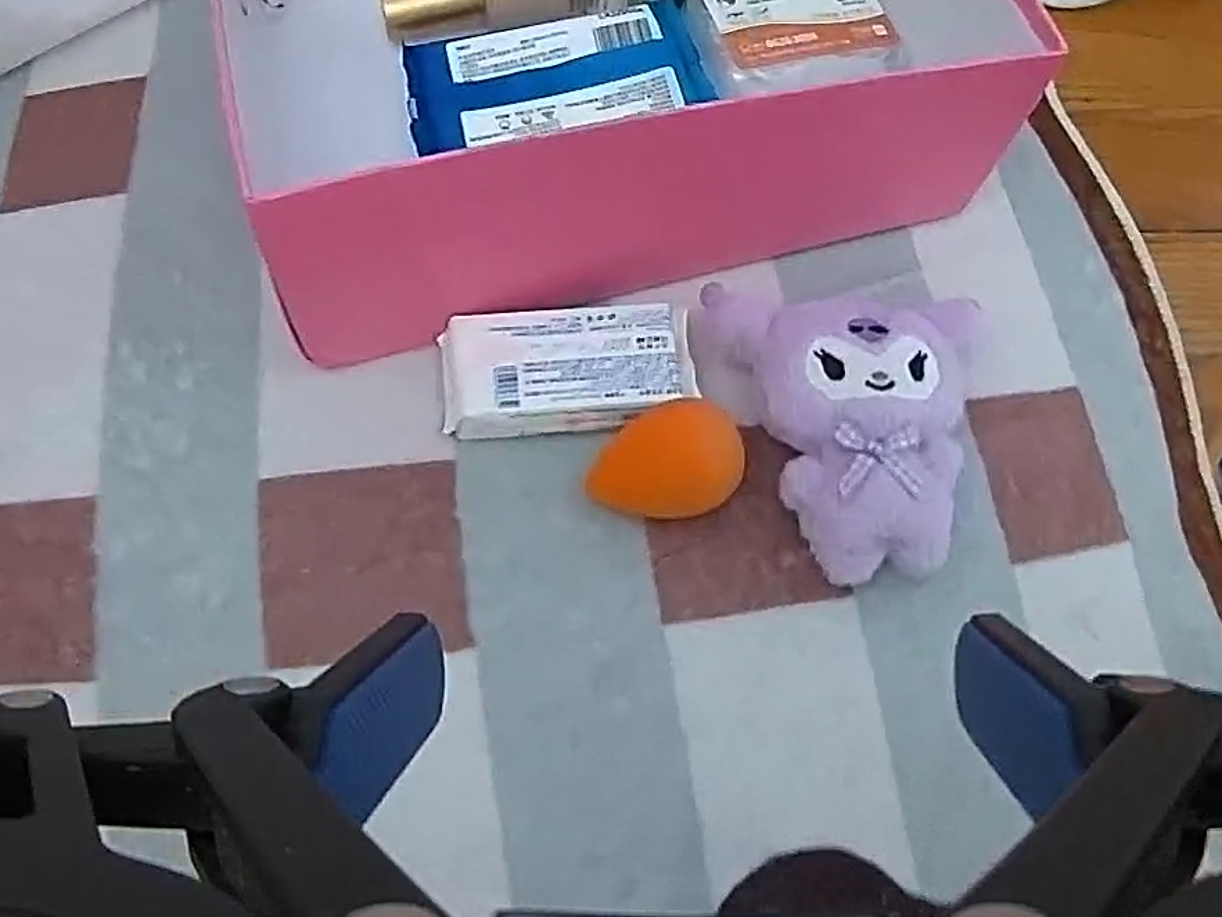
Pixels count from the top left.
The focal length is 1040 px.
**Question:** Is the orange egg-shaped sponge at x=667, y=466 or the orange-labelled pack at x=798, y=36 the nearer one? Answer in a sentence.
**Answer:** Out of the orange egg-shaped sponge at x=667, y=466 and the orange-labelled pack at x=798, y=36, closest to the camera is the orange egg-shaped sponge.

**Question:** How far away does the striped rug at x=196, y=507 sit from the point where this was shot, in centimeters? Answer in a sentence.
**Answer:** The estimated depth of the striped rug at x=196, y=507 from the camera is 34.1 centimeters.

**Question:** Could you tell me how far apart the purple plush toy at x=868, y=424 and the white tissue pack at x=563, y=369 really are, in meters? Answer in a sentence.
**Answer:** The distance separating the purple plush toy at x=868, y=424 and the white tissue pack at x=563, y=369 is roughly 0.109 meters.

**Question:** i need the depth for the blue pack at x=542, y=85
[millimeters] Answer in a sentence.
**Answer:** In camera coordinates, the blue pack at x=542, y=85 has a depth of 417 millimeters.

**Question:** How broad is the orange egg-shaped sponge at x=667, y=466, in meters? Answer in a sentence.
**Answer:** From the image, the width of the orange egg-shaped sponge at x=667, y=466 is estimated at 0.040 meters.

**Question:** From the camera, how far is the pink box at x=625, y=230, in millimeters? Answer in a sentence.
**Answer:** The pink box at x=625, y=230 is at a depth of 360 millimeters.

